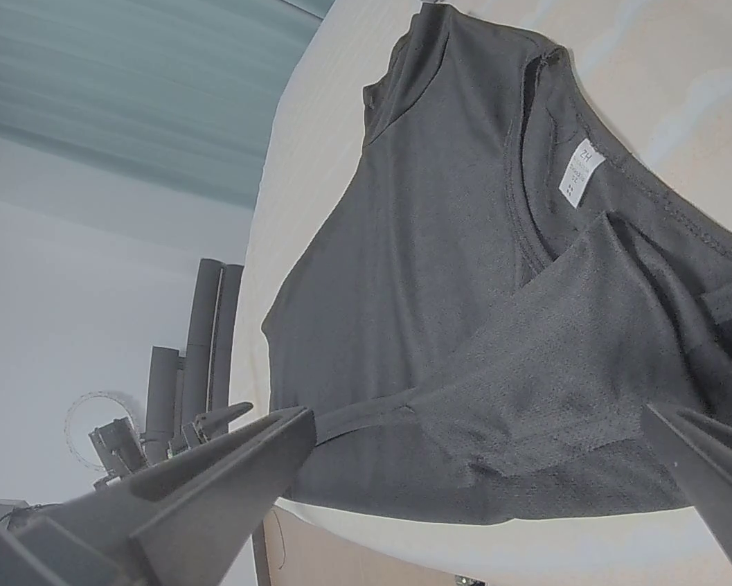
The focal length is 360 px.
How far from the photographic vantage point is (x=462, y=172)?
0.766ft

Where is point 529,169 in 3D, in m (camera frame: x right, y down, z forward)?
(0.091, -0.070, 0.180)

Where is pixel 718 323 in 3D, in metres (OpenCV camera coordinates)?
(0.120, 0.016, 0.087)

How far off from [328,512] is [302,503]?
0.291 ft

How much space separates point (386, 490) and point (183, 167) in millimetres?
2580

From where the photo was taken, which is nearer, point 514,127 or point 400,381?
point 514,127

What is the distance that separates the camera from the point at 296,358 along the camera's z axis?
1.626ft

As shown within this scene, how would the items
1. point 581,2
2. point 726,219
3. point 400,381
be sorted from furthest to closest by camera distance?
1. point 400,381
2. point 581,2
3. point 726,219

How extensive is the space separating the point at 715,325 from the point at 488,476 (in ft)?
0.46

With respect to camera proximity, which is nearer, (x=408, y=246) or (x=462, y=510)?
(x=462, y=510)

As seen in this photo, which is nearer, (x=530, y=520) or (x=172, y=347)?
(x=530, y=520)

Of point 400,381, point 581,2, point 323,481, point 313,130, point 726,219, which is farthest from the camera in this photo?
point 313,130

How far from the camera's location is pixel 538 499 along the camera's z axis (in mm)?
148

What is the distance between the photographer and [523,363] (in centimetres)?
16.1

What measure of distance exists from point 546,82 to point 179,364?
2.56 meters

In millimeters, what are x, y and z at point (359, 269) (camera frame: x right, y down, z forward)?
(-6, -22, 358)

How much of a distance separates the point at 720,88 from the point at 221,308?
261.6cm

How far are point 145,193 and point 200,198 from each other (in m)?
0.40

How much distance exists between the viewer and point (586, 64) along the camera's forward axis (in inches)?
5.82

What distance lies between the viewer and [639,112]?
12.0 centimetres

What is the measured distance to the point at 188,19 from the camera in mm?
1352

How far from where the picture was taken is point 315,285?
470mm

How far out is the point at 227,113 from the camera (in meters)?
1.90
